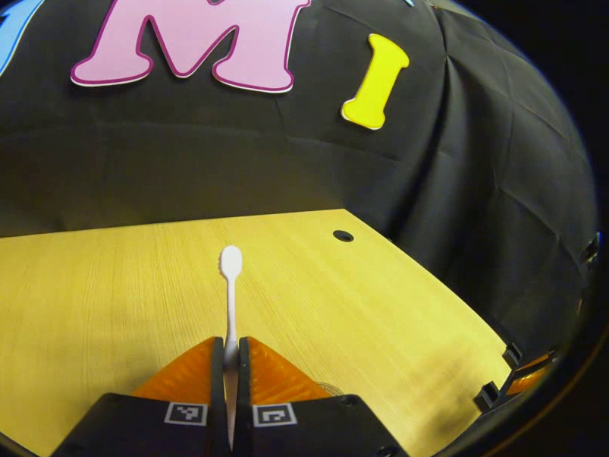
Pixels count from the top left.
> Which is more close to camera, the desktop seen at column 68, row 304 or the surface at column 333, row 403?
That would be the surface at column 333, row 403.
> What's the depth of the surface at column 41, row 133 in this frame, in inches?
Looks like 6.3 inches.
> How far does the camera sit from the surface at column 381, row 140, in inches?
Maybe 23.6 inches.
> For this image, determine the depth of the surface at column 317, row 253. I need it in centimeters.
About 51.8 centimeters from the camera.
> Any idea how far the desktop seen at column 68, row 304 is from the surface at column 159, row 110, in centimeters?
Roughly 35.9 centimeters.
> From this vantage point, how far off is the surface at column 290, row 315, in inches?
About 13.4 inches.
